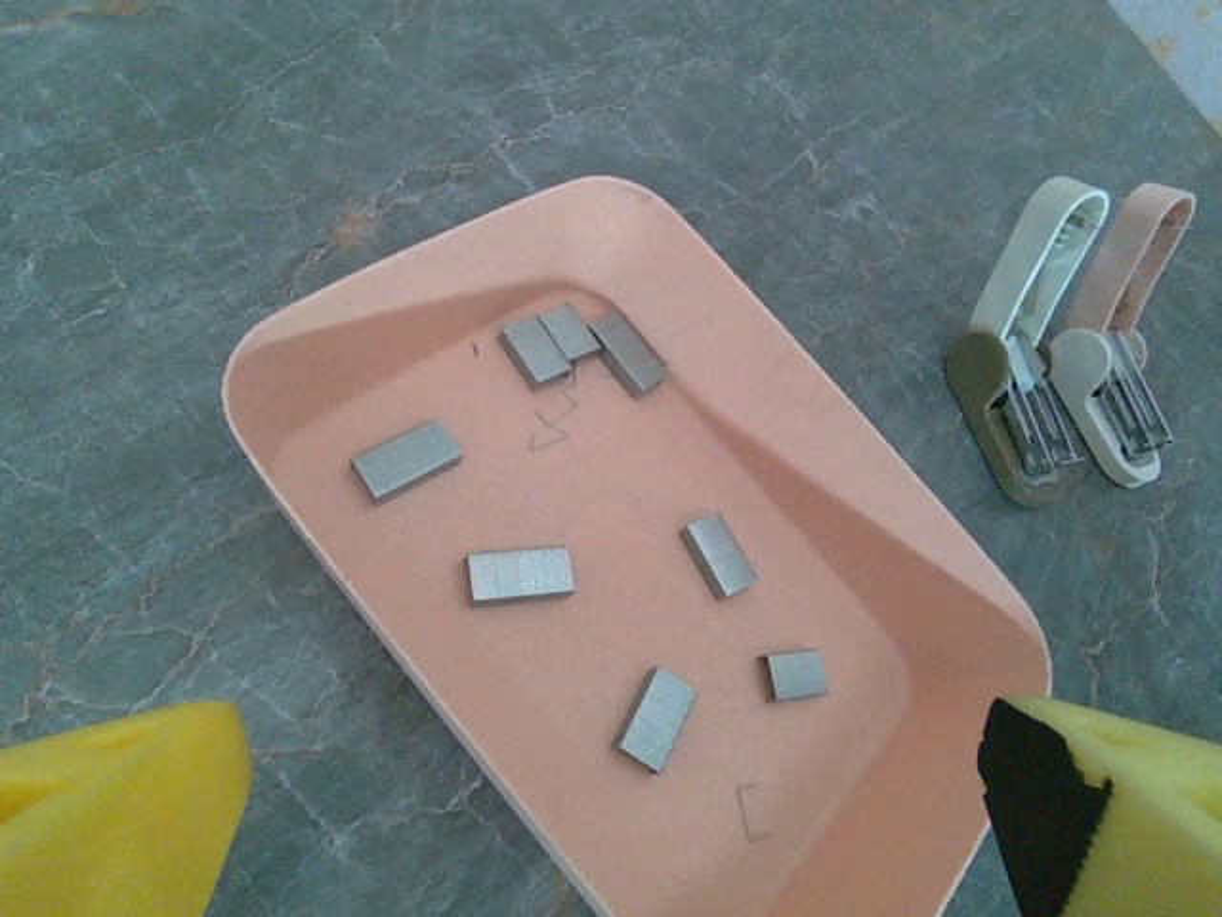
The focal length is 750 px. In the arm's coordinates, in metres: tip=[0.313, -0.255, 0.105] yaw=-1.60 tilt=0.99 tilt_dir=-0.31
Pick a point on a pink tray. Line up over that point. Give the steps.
Pink tray: pixel (289, 383)
Going straight down, the gripper lands at: (460, 789)
Gap right in the image ≈ -0.051 m
Gap up in the image ≈ 0.083 m
Image right, in the arm's axes = (cos(yaw), sin(yaw)) = (cos(-1.60), sin(-1.60)) = (-0.029, -1.000)
Image up, in the arm's axes = (-sin(yaw), cos(yaw)) = (1.000, -0.029)
Move = gap right × image right + gap up × image up = -0.051 × (-0.029, -1.000) + 0.083 × (1.000, -0.029) = (0.084, 0.049) m
Goal = tip + move = (0.313, -0.255) + (0.084, 0.049) = (0.397, -0.206) m
Distance to move = √(0.084² + 0.049²) = 0.097 m
Lined up already (within 0.02 m)? 0.097 ≥ 0.02, so no
